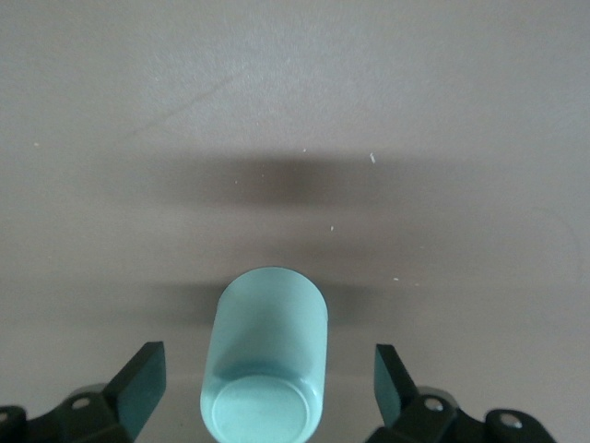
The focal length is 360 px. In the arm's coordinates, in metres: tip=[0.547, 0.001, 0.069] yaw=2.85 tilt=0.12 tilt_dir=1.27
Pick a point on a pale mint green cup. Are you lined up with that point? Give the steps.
Pale mint green cup: pixel (265, 368)
Going straight down, the gripper lands at: (273, 352)
Gap right in the picture ≈ -0.003 m
Gap up in the picture ≈ 0.001 m
Picture right, in the arm's axes = (cos(yaw), sin(yaw)) = (cos(2.85), sin(2.85)) = (-0.958, 0.287)
Picture up, in the arm's axes = (-sin(yaw), cos(yaw)) = (-0.287, -0.958)
Move = gap right × picture right + gap up × picture up = -0.003 × (-0.958, 0.287) + 0.001 × (-0.287, -0.958) = (0.003, -0.002) m
Goal = tip + move = (0.547, 0.001) + (0.003, -0.002) = (0.550, -0.001) m
Distance to move = √(0.003² + (-0.002)²) = 0.004 m
Lined up (within 0.02 m)? 0.004 < 0.02, so yes
